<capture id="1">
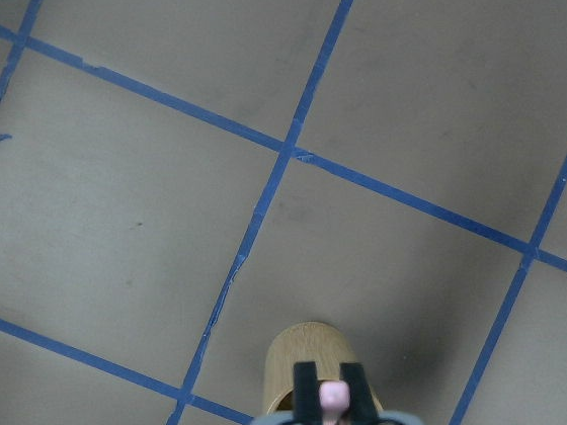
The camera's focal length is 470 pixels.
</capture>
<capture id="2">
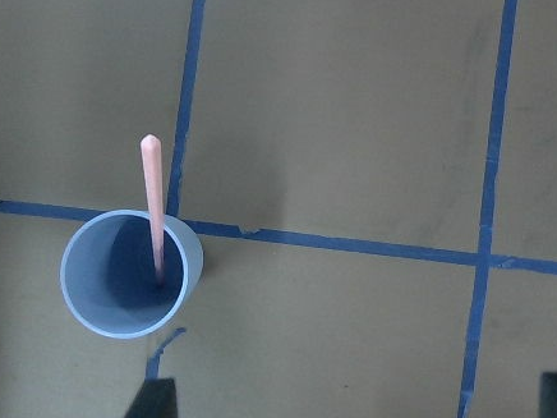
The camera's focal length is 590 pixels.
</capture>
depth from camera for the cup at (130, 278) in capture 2 Looking through the camera, the cup at (130, 278) in capture 2 is about 45.7cm away.
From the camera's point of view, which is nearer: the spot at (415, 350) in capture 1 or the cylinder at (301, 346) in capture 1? Depth-wise, of the spot at (415, 350) in capture 1 and the cylinder at (301, 346) in capture 1, the nearer is the cylinder at (301, 346) in capture 1.
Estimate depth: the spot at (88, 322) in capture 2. The estimated depth of the spot at (88, 322) in capture 2 from the camera is 37.3cm.
